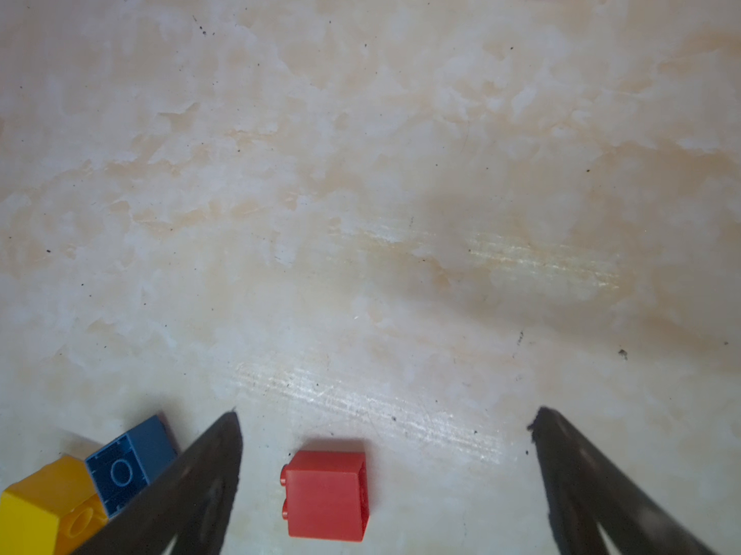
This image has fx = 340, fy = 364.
Prompt: The yellow brick at column 46, row 509 is the target. Which way does the loose red brick at column 324, row 494 have to move in the image to reach it, right or left?
Response: Left.

Prompt: If the robot picked up the loose red brick at column 324, row 494, would it need to carry it left or right to reach the blue brick at column 129, row 464?
Response: Left.

Prompt: Is it true that advancing the gripper 80 millimetres would make its fingertips overshoot the loose red brick at column 324, row 494? Reply YES or NO.
Response: YES.

